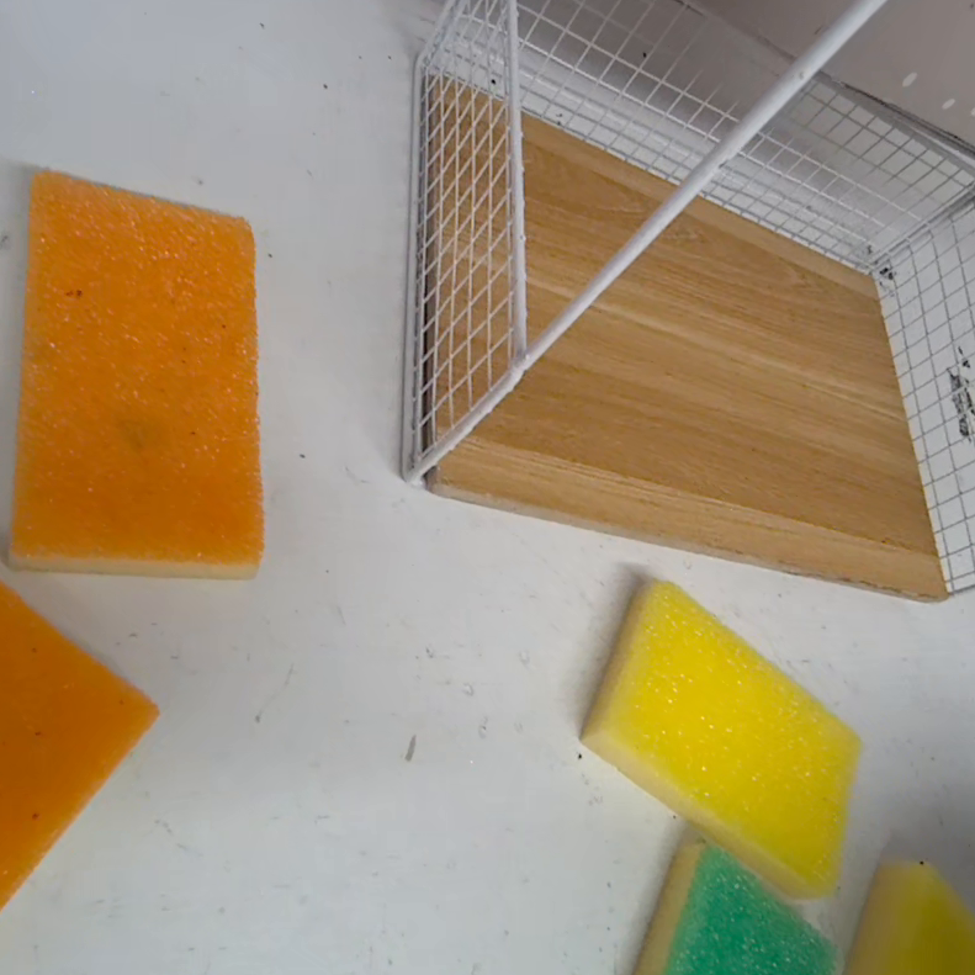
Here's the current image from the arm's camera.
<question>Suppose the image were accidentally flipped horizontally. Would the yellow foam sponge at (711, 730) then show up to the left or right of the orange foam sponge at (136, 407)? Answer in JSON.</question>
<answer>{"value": "left"}</answer>
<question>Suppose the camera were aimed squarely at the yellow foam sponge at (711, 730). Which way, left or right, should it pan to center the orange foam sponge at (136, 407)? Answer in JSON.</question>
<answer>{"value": "left"}</answer>
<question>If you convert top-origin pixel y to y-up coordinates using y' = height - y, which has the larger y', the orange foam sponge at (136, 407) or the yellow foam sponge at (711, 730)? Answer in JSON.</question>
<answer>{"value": "the orange foam sponge"}</answer>
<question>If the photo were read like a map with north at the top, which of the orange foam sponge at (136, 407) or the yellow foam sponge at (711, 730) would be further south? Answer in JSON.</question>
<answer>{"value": "the yellow foam sponge"}</answer>
